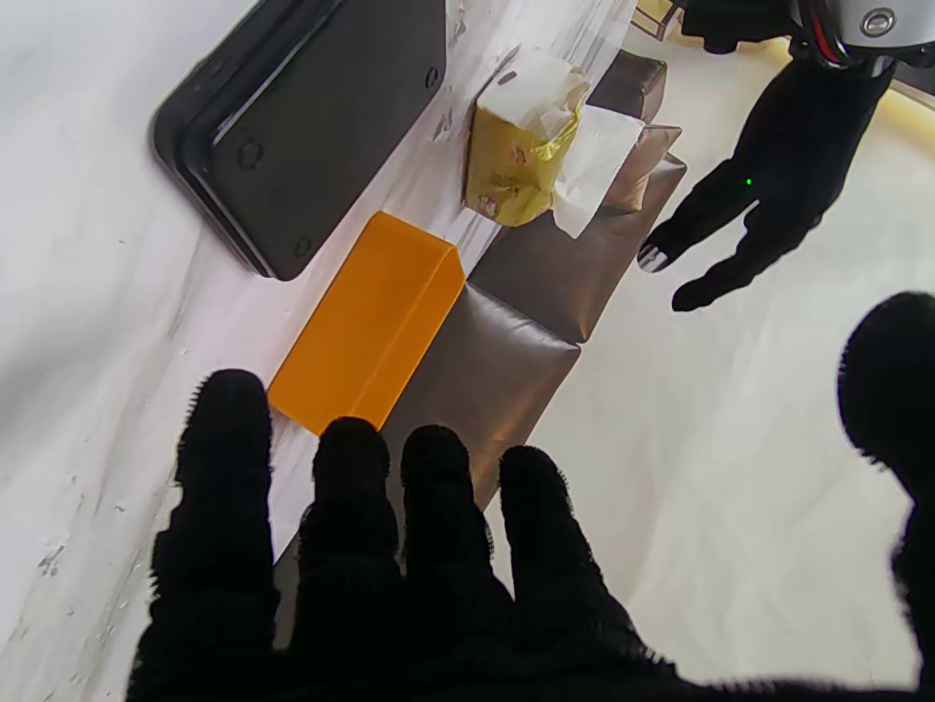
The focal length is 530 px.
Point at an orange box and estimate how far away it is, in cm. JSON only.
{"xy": [397, 286], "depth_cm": 35.9}
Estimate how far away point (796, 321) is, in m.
0.775
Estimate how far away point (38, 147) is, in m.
0.148
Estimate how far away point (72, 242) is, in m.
0.172
